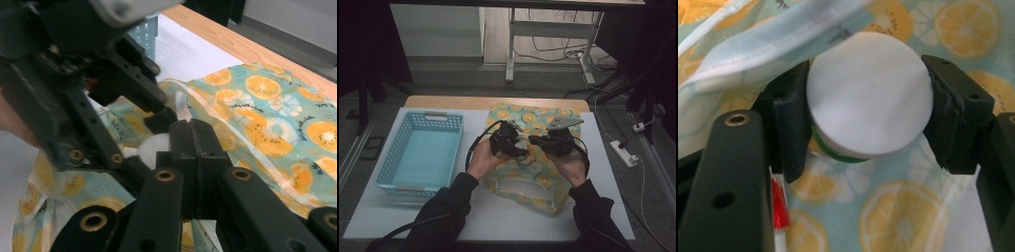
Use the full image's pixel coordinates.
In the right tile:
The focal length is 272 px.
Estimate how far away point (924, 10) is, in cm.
21.4
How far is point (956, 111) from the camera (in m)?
0.074
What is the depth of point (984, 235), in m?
0.163
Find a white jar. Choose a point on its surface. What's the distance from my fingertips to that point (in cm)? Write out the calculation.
Where the fingertips would meet: at (858, 90), depth ≈ 10.8 cm
White jar: at (868, 102), depth ≈ 8.0 cm
Forward = object depth − fingertip depth = 8.0 − 10.8 = -2.8 cm
Right of the fingertips ≈ 0.2 cm
Down from the fingertips ≈ 0.5 cm
Straight-line distance = √(forward² + right² + down²) = √((-2.8)² + 0.2² + 0.5²) = 2.9 cm
